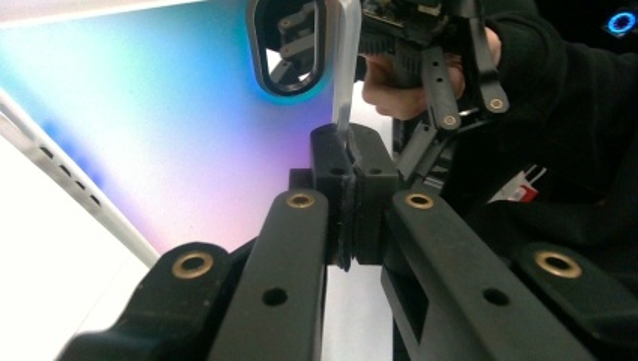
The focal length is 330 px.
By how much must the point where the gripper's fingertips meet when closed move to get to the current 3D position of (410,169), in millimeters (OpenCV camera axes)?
(39, -1, 49)

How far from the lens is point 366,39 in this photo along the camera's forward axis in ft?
0.65

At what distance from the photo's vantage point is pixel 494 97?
16.4 centimetres

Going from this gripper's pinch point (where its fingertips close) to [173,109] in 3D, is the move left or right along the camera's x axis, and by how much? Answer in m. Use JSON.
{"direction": "left", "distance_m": 0.056}

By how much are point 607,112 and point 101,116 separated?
0.39 meters

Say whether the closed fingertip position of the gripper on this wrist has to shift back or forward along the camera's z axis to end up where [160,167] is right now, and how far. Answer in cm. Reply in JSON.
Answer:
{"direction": "forward", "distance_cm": 2.7}

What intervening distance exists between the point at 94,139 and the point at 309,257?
94 millimetres

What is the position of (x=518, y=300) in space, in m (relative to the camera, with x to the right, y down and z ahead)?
(0.032, 0.019, 0.052)

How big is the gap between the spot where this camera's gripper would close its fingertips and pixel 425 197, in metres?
0.04

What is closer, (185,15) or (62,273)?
(185,15)

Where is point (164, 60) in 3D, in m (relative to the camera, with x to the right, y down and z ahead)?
(-0.049, -0.038, 0.102)

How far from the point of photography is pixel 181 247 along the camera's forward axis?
67 mm

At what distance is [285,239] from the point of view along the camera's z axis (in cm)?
6.7

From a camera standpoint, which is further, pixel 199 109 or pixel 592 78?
pixel 592 78

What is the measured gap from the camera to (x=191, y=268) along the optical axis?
0.210 feet

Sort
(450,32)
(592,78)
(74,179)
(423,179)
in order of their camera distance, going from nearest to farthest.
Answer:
(74,179)
(423,179)
(450,32)
(592,78)

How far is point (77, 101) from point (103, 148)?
0.064 feet

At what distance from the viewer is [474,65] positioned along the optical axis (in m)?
0.17

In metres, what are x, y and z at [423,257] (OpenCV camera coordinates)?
(0.020, 0.015, 0.064)

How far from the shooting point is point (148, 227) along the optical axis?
16.0 centimetres

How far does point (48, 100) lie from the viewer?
0.321ft

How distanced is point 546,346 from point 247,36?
4.23 inches

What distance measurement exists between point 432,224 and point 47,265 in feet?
0.82

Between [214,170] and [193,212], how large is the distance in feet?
0.10

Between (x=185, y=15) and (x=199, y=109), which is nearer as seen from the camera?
(x=185, y=15)

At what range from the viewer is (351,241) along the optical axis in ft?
0.31

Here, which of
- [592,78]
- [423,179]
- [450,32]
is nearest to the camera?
[423,179]
